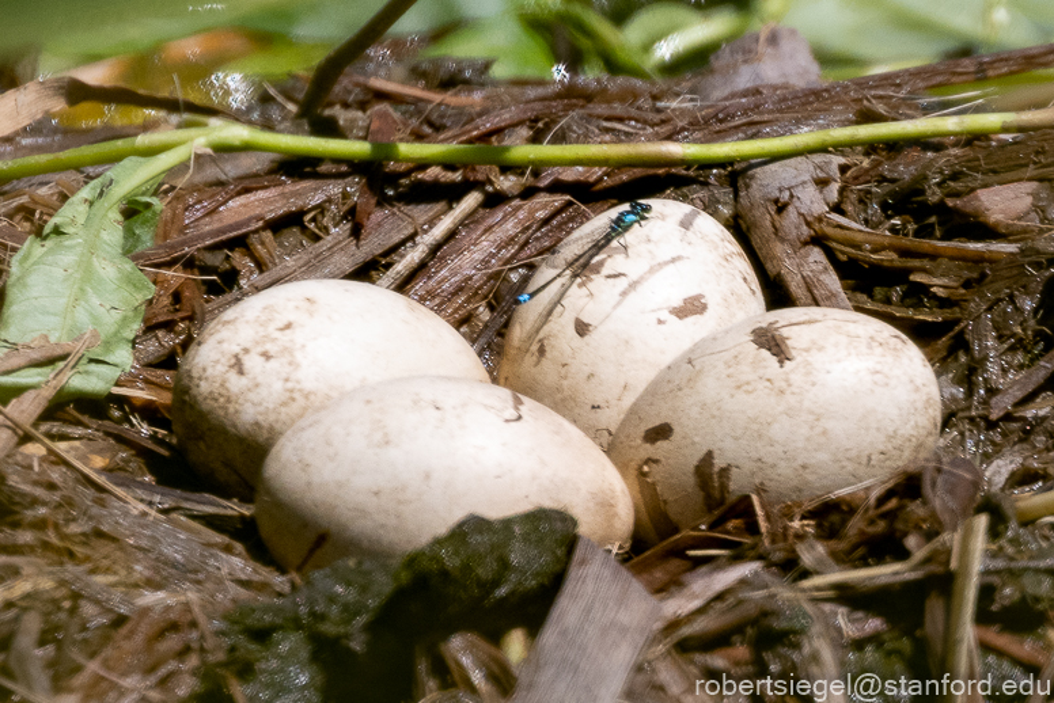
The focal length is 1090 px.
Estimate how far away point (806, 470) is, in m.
0.121
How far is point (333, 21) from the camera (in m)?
0.195
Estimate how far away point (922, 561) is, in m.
0.109
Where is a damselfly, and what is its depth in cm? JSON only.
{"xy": [584, 261], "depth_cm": 14.4}
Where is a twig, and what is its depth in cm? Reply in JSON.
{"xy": [909, 246], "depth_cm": 15.3}
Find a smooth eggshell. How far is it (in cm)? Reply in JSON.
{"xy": [427, 471], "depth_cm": 11.6}
